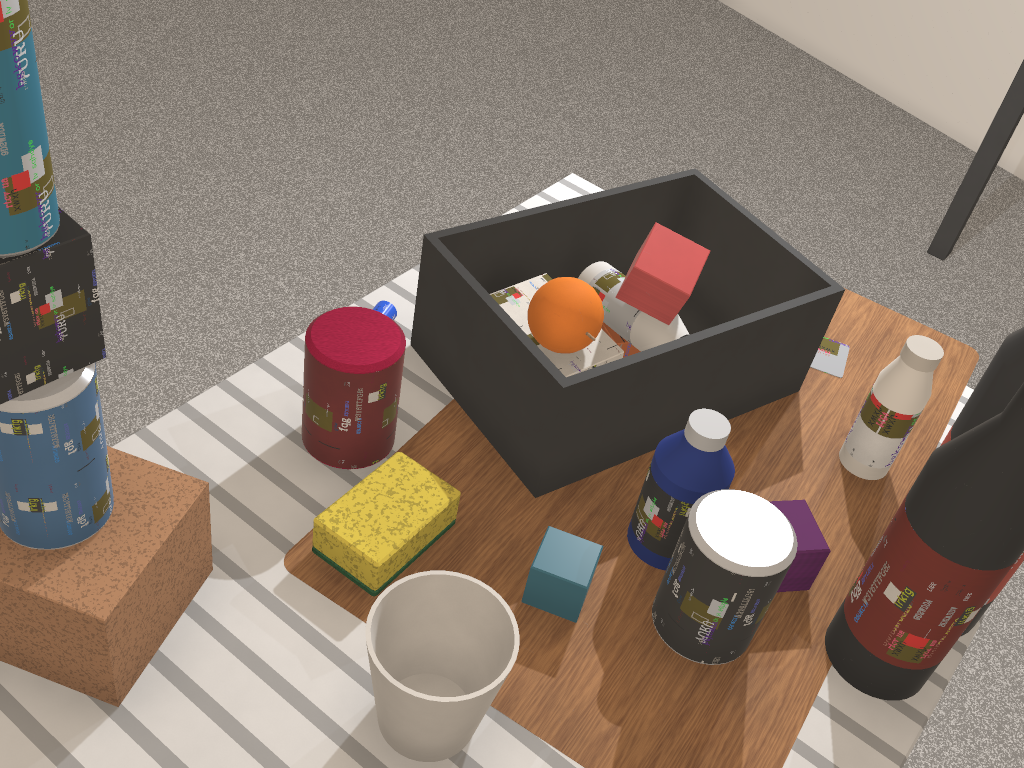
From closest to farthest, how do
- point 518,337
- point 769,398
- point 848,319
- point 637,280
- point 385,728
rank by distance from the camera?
point 385,728 → point 518,337 → point 637,280 → point 769,398 → point 848,319

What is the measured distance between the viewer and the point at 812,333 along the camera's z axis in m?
0.949

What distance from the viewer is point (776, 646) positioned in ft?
2.601

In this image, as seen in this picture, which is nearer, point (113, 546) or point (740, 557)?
point (113, 546)

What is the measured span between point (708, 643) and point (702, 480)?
0.112 meters

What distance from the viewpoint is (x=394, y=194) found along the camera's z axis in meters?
2.794

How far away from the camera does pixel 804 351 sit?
37.92 inches

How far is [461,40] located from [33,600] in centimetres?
312.1

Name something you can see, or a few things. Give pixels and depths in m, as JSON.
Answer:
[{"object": "block", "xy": [663, 274], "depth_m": 0.885}, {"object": "can", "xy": [723, 575], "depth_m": 0.705}]

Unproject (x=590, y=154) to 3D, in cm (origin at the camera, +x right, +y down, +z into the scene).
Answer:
(22.2, -65.0, 309.5)

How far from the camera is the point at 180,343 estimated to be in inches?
89.27

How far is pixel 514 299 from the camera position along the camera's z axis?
0.941m

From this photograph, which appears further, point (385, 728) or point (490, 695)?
point (385, 728)

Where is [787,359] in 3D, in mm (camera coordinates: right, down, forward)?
(241, -21, 954)

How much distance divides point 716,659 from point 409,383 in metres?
0.348

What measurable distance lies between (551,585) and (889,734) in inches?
9.99

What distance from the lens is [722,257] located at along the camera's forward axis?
1033 millimetres

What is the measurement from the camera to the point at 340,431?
821 millimetres
